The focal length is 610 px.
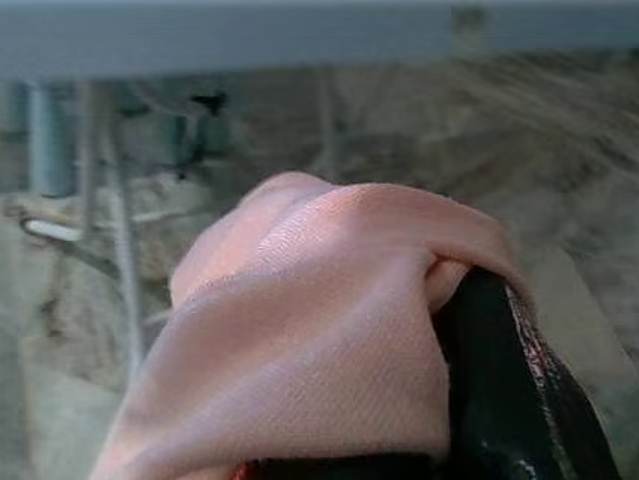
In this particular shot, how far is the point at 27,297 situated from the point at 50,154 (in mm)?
295

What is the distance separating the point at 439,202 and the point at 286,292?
0.030 m

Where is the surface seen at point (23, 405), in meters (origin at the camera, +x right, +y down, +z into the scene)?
(-0.439, 0.245, 0.939)

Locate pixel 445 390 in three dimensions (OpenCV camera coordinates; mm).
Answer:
(13, 15, 62)

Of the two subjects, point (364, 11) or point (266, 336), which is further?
point (364, 11)

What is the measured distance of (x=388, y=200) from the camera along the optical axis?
86 millimetres

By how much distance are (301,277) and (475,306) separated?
2.1 centimetres

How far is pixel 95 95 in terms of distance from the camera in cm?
67.0

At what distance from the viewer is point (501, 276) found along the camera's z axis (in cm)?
7.7

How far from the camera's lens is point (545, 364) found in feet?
0.211

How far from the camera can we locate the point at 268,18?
0.325 m

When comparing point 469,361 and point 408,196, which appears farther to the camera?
point 408,196

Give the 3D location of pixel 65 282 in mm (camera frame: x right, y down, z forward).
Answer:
(-450, 74, 1110)

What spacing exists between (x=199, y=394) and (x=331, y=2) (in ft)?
0.996

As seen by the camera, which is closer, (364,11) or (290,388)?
(290,388)

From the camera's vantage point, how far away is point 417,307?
66 millimetres

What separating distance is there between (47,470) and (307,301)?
0.945 m

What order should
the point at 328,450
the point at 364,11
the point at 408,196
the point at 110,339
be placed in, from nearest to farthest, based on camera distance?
the point at 328,450
the point at 408,196
the point at 364,11
the point at 110,339

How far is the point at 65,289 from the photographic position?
1.100m

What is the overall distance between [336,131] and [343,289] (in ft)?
2.967

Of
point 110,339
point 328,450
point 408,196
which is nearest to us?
point 328,450

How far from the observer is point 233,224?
111mm

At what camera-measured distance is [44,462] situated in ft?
2.908
